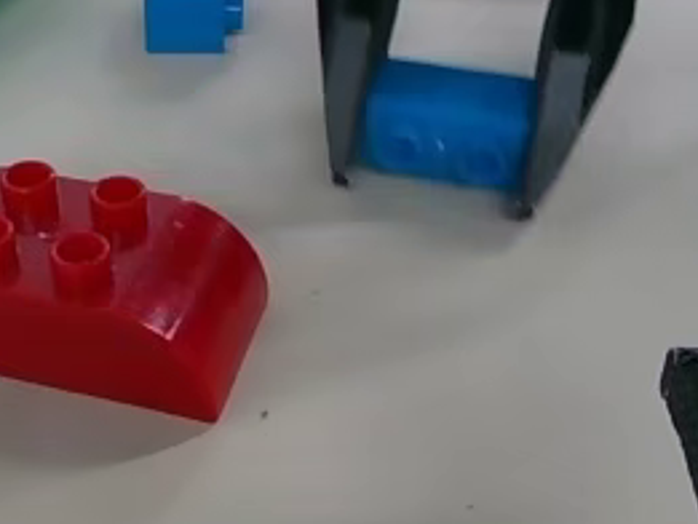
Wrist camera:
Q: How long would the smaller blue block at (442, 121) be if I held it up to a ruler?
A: About 31 mm.
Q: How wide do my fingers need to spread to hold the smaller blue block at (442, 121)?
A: About 22 mm.
